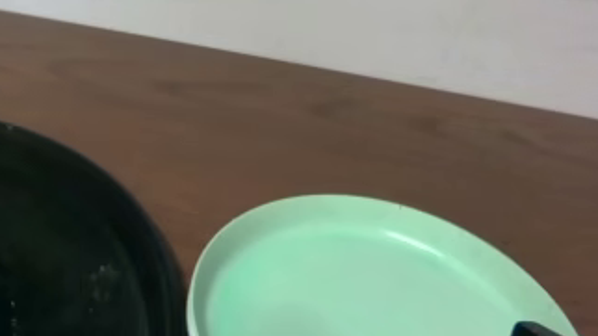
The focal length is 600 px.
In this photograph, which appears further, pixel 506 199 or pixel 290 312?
pixel 506 199

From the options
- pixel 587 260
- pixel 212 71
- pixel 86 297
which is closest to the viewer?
pixel 86 297

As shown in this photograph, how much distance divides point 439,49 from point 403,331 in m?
0.33

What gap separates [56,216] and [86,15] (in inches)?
12.18

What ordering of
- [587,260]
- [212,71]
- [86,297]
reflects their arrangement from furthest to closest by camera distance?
[212,71] > [587,260] > [86,297]

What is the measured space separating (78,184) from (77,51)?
0.23m

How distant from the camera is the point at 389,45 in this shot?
1.917 feet

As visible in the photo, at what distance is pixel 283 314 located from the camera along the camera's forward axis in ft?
1.04

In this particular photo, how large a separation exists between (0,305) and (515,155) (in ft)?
1.35

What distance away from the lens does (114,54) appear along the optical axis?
21.58 inches

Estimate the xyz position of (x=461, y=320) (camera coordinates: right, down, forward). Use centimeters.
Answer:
(8.4, 8.0, 33.8)

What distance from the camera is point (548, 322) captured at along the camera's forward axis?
328 mm

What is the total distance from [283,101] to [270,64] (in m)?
0.08

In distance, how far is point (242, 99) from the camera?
0.52m

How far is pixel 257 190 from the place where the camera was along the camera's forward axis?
41.3cm

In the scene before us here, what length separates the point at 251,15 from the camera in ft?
1.88

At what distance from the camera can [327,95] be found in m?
0.56

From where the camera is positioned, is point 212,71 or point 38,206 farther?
point 212,71

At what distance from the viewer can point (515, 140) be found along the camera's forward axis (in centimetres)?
54.6

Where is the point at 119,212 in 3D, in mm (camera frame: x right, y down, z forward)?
(-106, 27, 347)

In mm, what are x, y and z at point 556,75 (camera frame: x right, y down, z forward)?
(229, -85, 592)

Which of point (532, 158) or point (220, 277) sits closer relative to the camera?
point (220, 277)

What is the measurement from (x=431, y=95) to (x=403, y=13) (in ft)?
0.27
